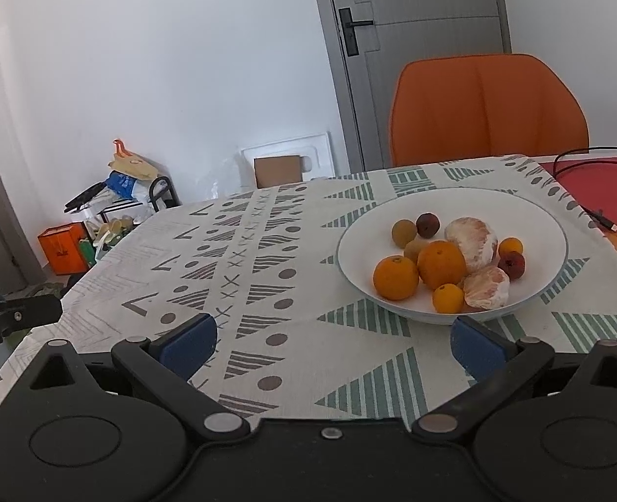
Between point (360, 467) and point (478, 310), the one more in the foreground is point (360, 467).
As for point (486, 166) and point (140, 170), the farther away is point (140, 170).
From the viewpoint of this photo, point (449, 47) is 1426 mm away.
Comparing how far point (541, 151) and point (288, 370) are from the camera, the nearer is point (288, 370).
